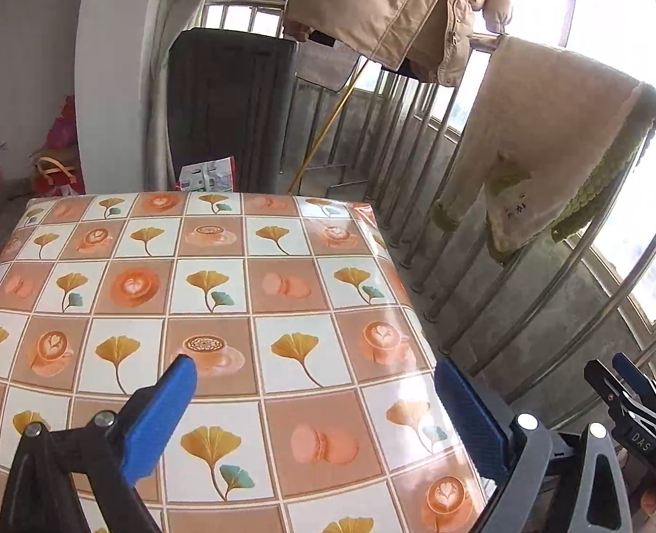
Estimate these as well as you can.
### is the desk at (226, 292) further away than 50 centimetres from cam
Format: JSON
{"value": false}

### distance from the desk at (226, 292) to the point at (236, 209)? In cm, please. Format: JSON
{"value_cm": 19.0}

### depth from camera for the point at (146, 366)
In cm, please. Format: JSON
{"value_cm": 23.7}

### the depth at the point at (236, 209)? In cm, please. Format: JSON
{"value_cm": 47.3}

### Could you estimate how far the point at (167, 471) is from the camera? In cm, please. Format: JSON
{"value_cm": 17.1}

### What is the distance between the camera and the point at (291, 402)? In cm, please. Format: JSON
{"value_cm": 25.5}

